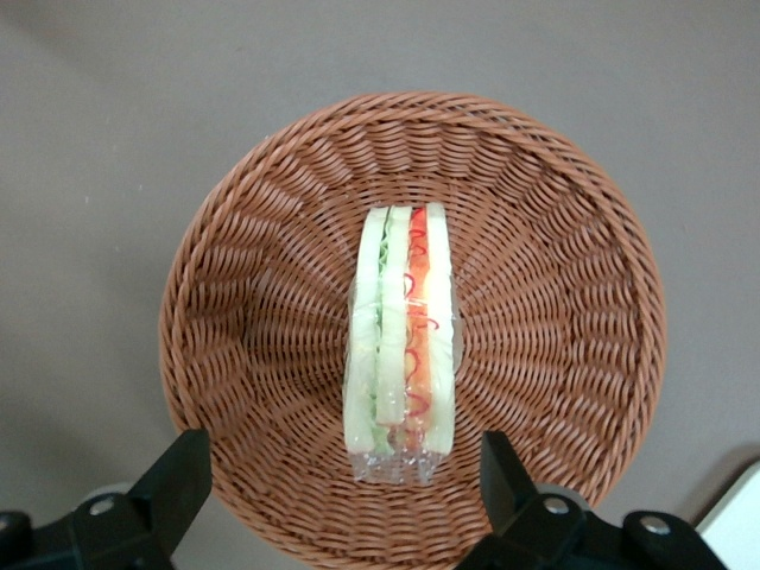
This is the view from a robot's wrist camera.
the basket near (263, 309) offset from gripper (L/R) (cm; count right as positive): -6.6
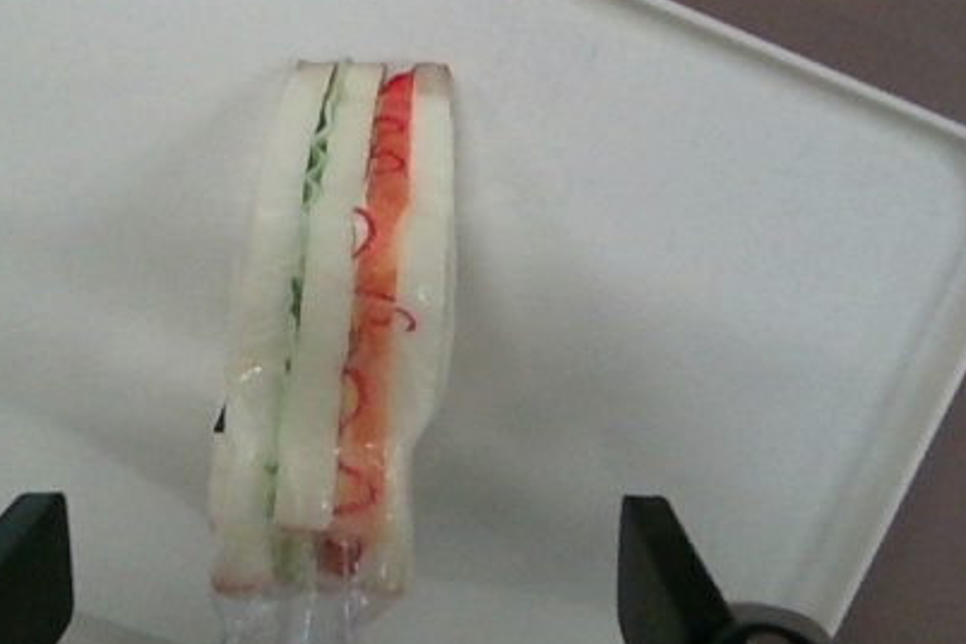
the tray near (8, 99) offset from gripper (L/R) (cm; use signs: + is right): -10.7
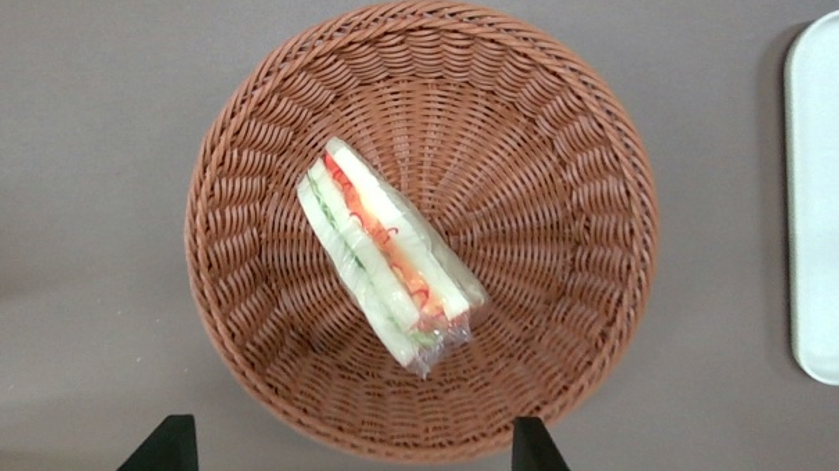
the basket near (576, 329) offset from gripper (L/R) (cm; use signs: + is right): 13.4
